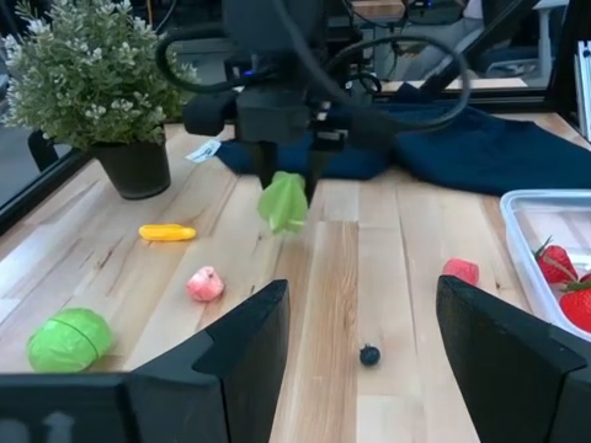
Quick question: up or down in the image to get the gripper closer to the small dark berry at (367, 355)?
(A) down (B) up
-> (A)
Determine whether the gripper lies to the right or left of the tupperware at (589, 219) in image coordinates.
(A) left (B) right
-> (A)
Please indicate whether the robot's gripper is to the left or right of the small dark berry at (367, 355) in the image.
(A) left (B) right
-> (A)
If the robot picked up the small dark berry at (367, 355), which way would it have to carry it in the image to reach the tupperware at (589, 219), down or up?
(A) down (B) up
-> (B)
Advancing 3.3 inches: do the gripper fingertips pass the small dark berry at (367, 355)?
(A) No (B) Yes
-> (A)
